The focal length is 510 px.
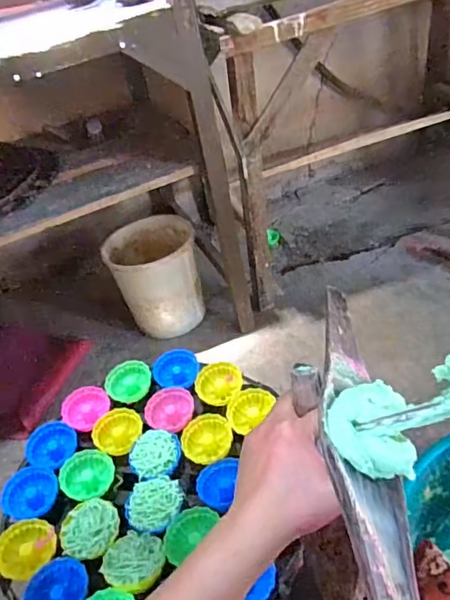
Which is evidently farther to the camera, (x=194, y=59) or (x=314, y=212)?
(x=314, y=212)

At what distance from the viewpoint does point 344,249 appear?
156.3 cm

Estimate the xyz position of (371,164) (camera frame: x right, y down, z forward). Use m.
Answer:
(0.513, -0.476, 1.769)

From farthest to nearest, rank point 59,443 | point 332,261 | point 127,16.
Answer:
point 332,261, point 127,16, point 59,443

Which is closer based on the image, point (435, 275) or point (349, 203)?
point (435, 275)

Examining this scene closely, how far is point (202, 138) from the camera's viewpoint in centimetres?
97.0

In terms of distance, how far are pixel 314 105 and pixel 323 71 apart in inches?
4.13

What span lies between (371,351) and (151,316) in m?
0.54

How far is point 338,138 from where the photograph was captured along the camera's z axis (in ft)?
5.70

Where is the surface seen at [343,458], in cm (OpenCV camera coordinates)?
(7.4, 9.9, 31.7)

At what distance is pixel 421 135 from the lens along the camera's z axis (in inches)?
67.71

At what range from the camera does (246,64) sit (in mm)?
932

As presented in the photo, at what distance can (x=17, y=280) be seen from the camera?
1.34 metres

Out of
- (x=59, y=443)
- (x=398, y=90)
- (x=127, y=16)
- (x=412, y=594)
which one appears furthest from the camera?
(x=398, y=90)

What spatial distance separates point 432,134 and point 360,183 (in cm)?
29.1

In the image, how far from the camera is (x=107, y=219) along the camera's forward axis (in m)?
1.52

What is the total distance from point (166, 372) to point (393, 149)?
1.38 m

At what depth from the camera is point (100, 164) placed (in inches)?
43.35

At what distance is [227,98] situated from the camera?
1029 mm

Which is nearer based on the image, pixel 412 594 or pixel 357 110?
pixel 412 594

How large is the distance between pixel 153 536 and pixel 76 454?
0.493 ft

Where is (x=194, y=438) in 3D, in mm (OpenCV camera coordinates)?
(-37, 167, 611)

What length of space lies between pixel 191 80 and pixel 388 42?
1.00 metres
